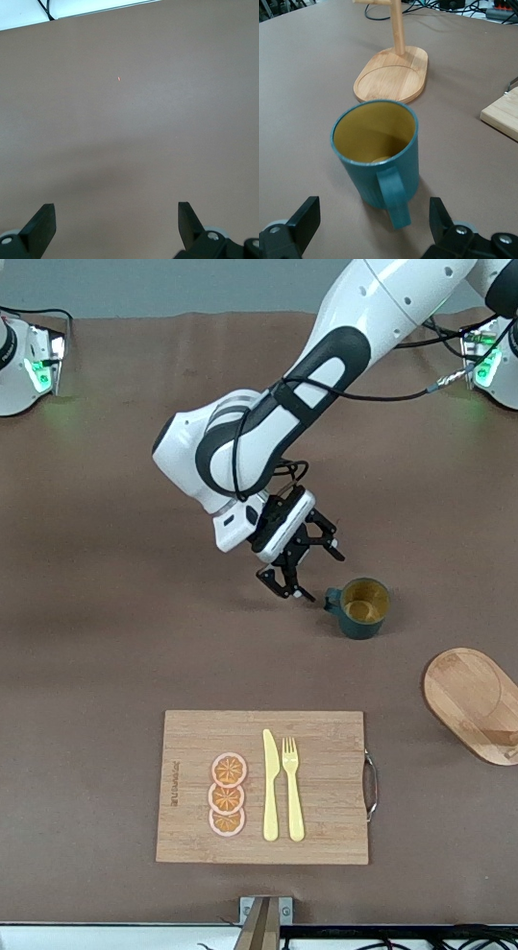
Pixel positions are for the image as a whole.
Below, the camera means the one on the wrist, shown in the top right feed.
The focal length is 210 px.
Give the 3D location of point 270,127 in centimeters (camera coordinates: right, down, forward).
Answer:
(-21.4, -0.3, 37.5)

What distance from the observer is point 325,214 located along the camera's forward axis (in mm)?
243

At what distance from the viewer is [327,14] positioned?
0.839 meters

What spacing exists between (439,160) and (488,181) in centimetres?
6.3

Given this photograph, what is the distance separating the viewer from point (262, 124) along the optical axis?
38.5 cm

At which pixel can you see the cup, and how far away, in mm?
[375, 156], 275 mm

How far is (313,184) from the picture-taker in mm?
277

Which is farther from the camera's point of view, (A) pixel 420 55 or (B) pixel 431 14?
(B) pixel 431 14

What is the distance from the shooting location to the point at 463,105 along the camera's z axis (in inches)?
13.47

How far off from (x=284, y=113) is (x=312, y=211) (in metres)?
0.314

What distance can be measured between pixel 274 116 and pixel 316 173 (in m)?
0.184

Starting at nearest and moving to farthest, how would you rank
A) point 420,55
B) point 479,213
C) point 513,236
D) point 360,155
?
point 513,236, point 479,213, point 360,155, point 420,55

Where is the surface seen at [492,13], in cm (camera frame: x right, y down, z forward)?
(29.1, -32.2, 58.2)

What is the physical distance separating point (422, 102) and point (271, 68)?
0.434 m

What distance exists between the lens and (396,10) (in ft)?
1.340

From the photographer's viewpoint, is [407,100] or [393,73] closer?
[407,100]

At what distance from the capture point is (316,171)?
291 millimetres

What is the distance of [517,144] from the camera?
0.272 m
